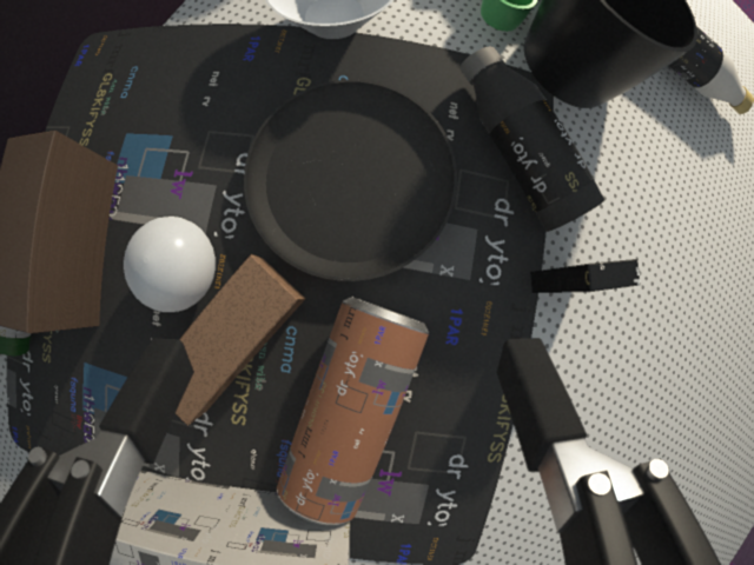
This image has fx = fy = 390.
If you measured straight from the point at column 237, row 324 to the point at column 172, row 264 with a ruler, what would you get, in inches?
2.0
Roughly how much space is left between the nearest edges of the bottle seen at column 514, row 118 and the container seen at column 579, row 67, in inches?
1.1
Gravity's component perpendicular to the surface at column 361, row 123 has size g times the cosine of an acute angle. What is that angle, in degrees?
0
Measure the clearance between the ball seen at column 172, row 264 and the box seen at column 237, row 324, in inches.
0.3
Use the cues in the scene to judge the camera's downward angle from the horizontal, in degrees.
87
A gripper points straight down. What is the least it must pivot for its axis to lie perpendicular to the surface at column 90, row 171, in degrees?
90
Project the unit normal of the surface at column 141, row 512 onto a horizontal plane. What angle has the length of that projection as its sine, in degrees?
90
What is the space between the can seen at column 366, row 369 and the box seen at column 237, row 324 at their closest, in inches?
0.9
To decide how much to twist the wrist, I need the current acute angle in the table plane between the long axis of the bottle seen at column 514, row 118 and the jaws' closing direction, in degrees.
61
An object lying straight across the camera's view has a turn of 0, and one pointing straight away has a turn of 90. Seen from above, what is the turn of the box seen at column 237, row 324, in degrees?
48
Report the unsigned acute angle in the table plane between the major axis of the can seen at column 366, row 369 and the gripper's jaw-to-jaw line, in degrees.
69
